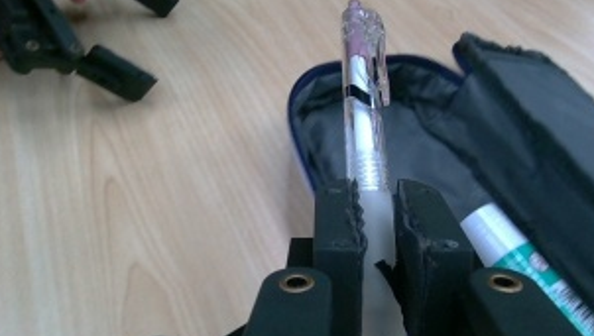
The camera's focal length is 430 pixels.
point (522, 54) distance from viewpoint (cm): 29
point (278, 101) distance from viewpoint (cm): 29
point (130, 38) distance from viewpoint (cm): 34
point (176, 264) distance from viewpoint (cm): 22
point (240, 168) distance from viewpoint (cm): 26
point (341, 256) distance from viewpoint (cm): 7
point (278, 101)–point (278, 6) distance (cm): 11
